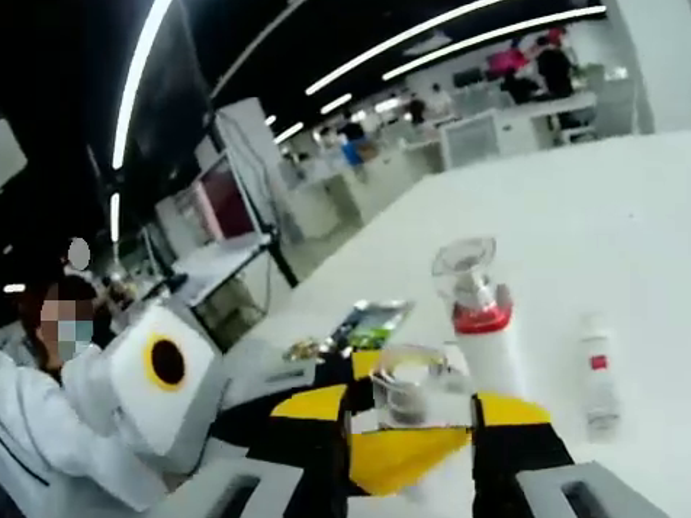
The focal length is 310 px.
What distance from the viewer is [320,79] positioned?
4.38 m

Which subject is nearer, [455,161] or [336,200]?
[455,161]

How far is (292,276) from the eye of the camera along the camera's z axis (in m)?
0.96

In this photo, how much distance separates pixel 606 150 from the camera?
1.942 feet

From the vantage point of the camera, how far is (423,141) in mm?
2480

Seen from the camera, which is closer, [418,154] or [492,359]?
[492,359]

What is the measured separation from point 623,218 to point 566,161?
0.41 meters

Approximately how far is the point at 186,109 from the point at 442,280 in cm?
65.9

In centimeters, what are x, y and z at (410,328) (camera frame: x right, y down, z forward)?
(8.5, 9.5, 40.1)

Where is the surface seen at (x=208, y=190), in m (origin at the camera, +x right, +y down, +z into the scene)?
(-0.412, -0.194, 0.833)

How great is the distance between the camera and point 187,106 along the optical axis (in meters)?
0.55

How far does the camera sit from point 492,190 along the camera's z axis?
706 millimetres

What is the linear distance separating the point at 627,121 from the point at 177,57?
2.12 m

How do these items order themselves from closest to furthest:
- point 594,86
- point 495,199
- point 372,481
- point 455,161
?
point 372,481 → point 495,199 → point 455,161 → point 594,86

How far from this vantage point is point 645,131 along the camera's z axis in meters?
1.40

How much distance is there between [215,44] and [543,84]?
397.3 centimetres

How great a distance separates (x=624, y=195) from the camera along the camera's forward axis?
0.38 meters

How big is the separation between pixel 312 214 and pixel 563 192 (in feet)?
10.84

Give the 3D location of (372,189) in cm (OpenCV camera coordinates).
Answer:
(24.4, -65.4, 283.6)

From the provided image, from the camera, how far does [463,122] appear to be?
1.57 meters

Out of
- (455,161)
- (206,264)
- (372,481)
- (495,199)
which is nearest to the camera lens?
(372,481)

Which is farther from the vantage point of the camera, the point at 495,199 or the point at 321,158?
the point at 321,158

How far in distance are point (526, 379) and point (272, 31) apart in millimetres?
3542
